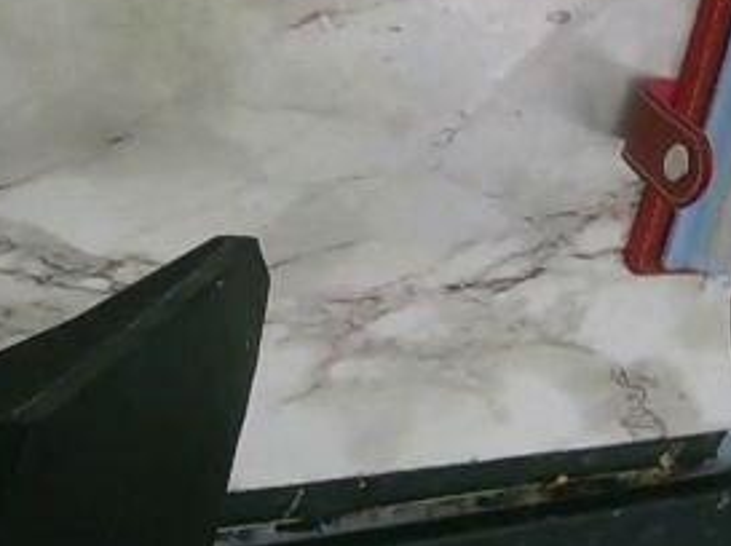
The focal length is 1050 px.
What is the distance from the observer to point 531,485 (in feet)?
1.19

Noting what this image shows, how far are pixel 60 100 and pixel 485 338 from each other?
0.14 m

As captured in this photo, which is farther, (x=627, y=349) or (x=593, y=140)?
(x=627, y=349)

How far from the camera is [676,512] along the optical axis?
39.2 centimetres

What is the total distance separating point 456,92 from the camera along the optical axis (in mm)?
272

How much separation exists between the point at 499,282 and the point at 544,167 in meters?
0.04

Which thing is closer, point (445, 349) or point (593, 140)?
point (593, 140)

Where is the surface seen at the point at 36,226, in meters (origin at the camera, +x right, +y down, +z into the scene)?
(-0.077, -0.012, 0.262)

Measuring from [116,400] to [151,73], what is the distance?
159 mm

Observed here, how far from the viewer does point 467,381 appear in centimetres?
32.7

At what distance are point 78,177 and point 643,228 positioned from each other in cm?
15.9

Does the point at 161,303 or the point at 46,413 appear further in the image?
the point at 161,303

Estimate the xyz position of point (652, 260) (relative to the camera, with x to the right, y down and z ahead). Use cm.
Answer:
(8.7, -0.3, 31.3)

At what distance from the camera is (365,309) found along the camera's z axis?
30.1 centimetres

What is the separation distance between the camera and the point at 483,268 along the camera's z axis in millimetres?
305

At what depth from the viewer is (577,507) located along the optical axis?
1.235 ft

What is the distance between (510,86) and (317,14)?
2.24 inches

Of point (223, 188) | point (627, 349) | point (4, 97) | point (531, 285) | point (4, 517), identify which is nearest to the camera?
point (4, 517)

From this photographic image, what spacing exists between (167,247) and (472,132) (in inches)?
3.29

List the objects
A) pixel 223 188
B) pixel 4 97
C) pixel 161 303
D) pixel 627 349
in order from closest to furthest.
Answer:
pixel 161 303
pixel 4 97
pixel 223 188
pixel 627 349

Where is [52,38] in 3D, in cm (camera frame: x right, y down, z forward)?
(-6.8, -5.2, 23.9)

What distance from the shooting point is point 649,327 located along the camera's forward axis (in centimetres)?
33.7

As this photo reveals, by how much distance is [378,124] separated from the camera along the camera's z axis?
0.27 m
